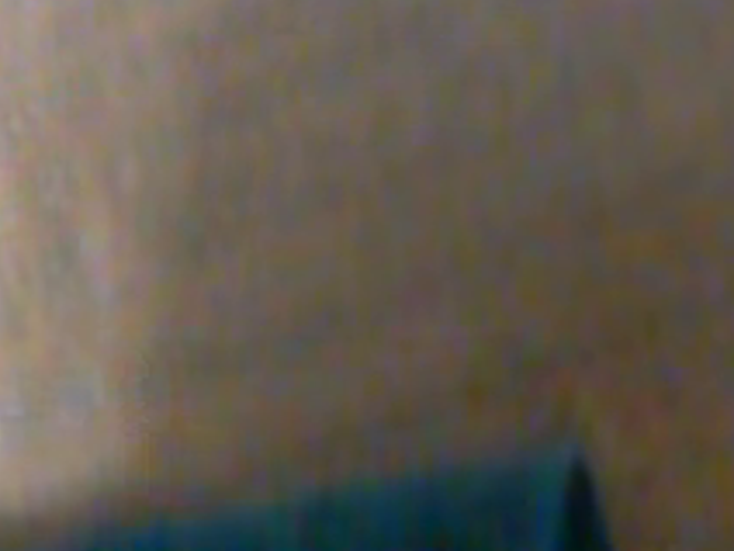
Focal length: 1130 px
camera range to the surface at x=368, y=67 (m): 0.104
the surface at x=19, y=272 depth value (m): 0.111
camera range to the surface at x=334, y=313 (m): 0.104
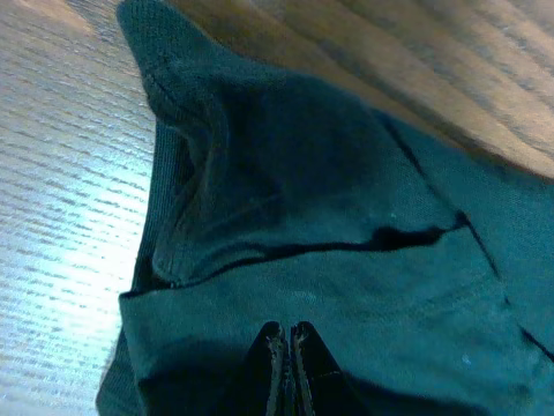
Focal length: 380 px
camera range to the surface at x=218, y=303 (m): 0.133
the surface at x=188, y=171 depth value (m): 0.123
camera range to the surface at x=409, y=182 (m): 0.130
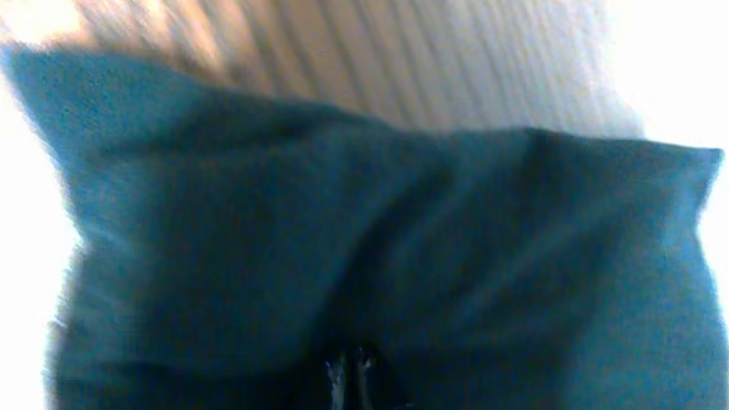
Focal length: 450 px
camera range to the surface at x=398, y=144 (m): 0.105
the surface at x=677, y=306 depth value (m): 0.149
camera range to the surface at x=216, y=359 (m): 0.093
